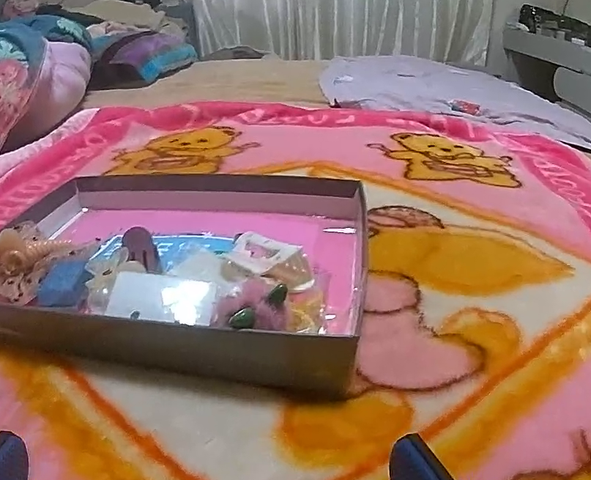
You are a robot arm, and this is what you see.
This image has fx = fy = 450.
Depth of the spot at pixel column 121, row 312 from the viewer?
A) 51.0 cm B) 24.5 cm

B

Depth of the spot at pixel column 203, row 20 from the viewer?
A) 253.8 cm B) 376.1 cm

A

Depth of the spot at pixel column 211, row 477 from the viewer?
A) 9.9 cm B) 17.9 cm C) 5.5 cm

B

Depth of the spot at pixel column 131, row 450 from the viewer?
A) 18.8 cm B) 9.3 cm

A

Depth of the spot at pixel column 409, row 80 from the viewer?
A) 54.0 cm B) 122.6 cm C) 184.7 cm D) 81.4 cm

B

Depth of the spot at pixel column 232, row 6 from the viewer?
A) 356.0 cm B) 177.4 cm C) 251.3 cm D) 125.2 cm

C

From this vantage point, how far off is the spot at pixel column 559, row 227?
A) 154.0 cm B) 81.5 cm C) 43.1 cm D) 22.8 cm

C

